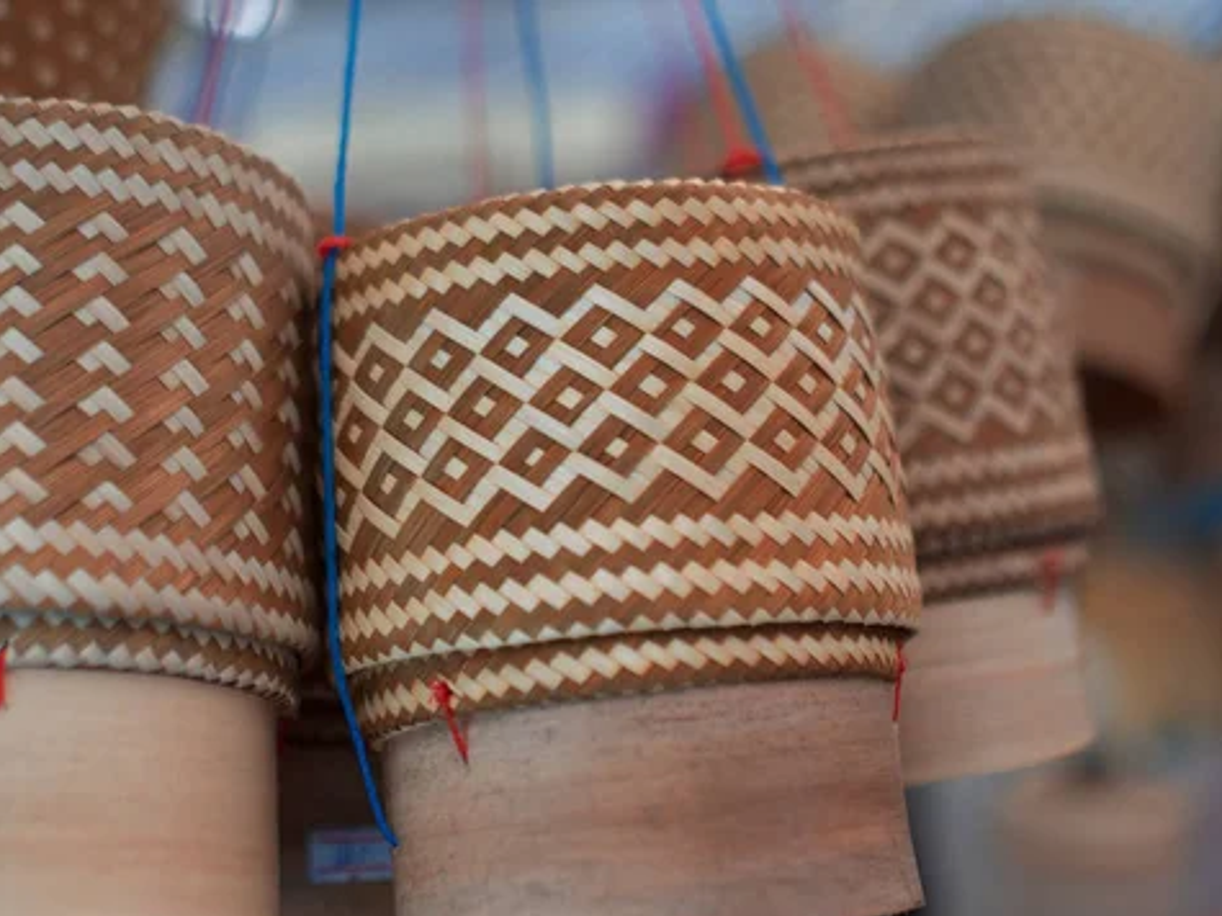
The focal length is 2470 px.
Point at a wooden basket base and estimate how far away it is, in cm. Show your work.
Pixel: (649, 824)
Opposite edges: (397, 855), (901, 793)
Span in the image = √((901 - 397)² + (855 - 793)²) = 508 px
Actual span ≈ 9.8 cm
Distance = focal length × actual span / span in the image = 2470 × 9.8 / 508 = 47.6 cm
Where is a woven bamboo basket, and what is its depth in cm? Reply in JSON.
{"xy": [623, 569], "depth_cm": 46.6}
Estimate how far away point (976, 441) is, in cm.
58.7
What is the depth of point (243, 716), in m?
0.490
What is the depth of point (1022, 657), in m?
0.601
